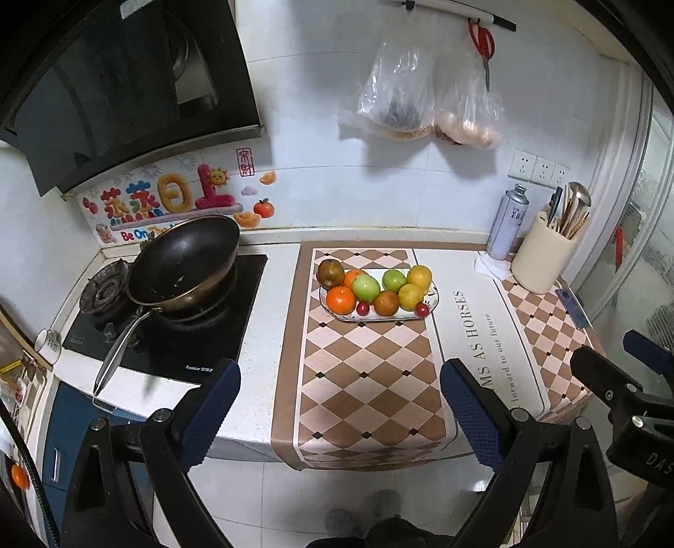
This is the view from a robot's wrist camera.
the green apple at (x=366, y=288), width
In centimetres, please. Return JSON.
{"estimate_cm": 5.9}

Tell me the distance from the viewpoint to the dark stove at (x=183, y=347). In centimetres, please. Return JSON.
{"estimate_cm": 49.9}

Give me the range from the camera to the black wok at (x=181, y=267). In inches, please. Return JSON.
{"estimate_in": 23.5}

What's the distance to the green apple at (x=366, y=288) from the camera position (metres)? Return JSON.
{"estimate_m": 0.527}

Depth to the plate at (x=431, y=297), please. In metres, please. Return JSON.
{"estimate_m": 0.575}

